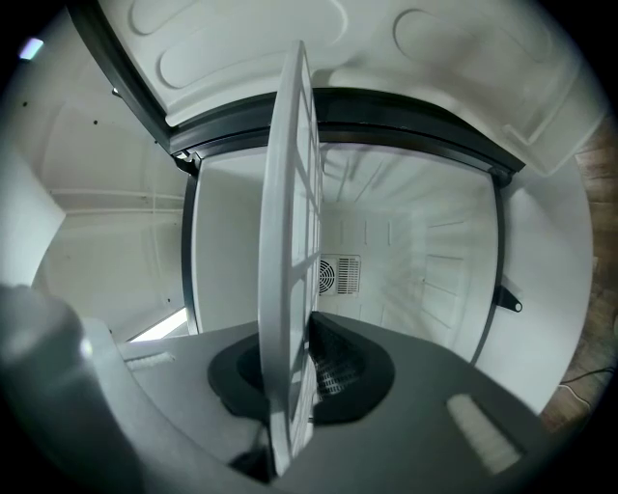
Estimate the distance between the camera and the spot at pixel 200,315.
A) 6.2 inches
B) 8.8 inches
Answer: A) 6.2 inches
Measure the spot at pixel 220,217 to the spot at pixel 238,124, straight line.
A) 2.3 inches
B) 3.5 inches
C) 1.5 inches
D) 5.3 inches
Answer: D) 5.3 inches
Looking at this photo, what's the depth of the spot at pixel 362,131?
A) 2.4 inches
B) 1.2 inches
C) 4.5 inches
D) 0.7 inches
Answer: C) 4.5 inches
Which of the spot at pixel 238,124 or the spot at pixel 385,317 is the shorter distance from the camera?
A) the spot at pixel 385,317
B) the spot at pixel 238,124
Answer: B) the spot at pixel 238,124
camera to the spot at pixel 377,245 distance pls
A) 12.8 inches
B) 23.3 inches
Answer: A) 12.8 inches
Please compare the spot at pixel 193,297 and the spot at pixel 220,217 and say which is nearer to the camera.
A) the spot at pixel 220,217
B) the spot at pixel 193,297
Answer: B) the spot at pixel 193,297
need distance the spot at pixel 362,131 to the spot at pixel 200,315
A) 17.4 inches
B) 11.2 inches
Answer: B) 11.2 inches
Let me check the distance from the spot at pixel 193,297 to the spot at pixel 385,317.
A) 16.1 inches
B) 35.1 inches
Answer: A) 16.1 inches
